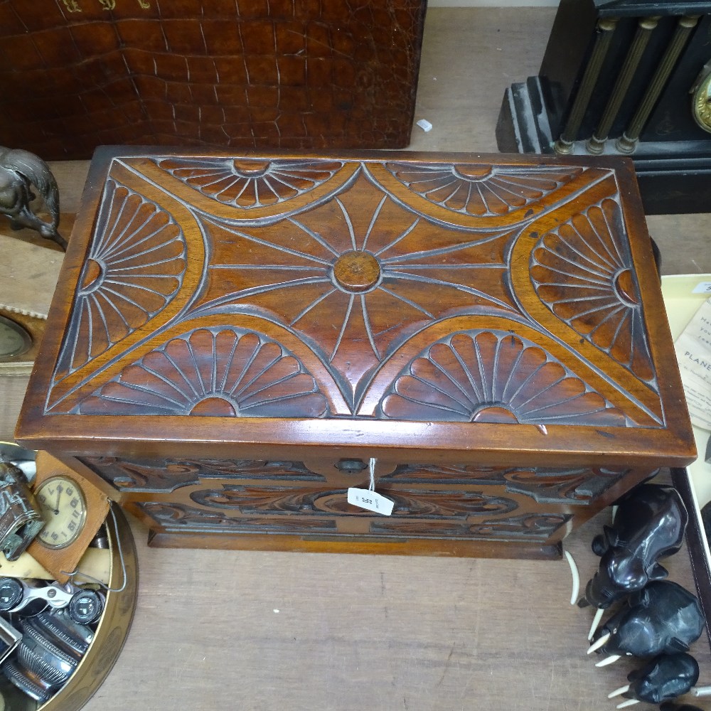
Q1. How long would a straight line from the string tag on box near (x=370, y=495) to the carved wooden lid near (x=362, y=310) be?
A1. 14.7 cm.

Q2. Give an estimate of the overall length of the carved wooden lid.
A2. 46.2 cm.

